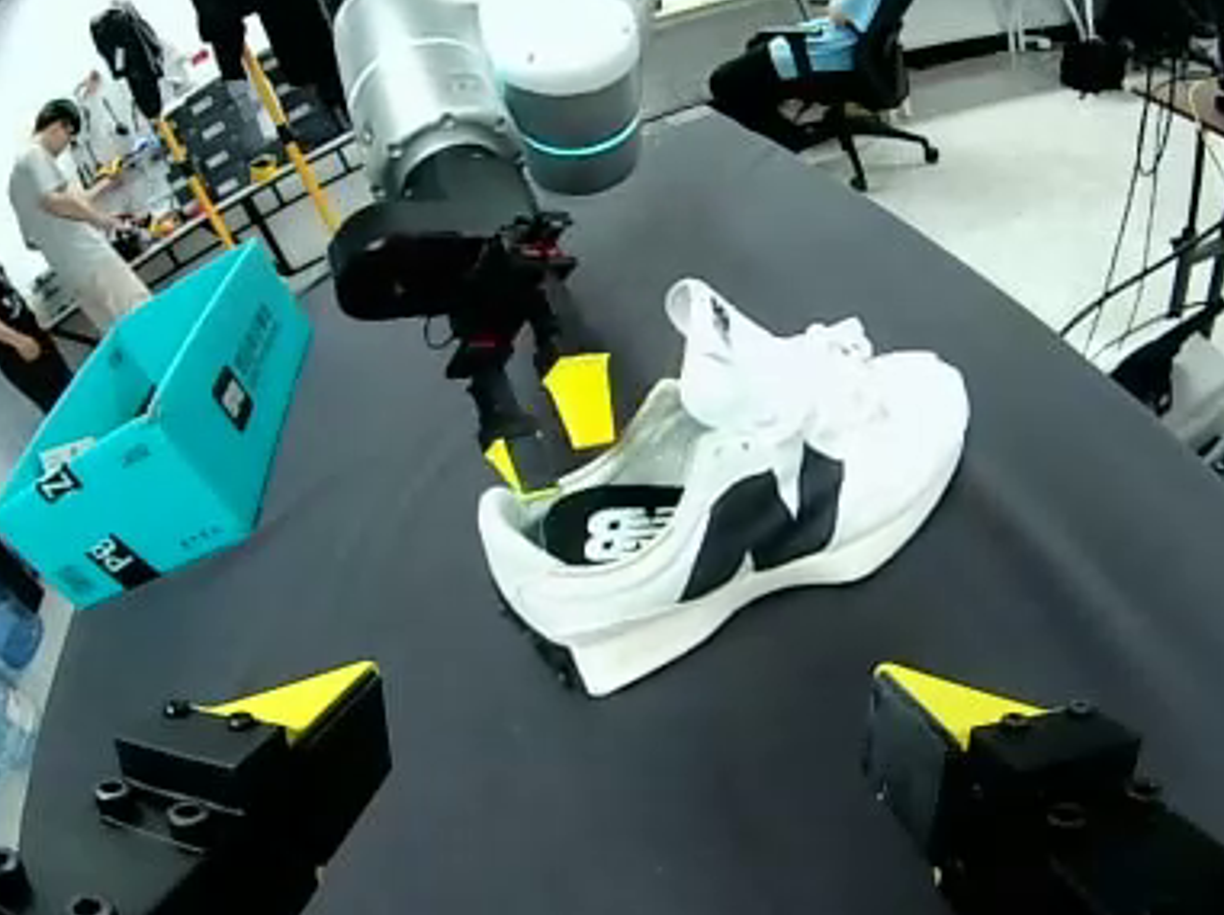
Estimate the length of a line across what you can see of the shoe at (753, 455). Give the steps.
True span ≈ 23.4 cm
Opposite edges: (569, 655), (863, 337)
Span in pixels = √((863 − 569)² + (655 − 337)²) = 433 px
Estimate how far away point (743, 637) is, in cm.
35.0
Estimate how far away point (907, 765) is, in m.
0.085
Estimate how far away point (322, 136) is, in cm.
249.0
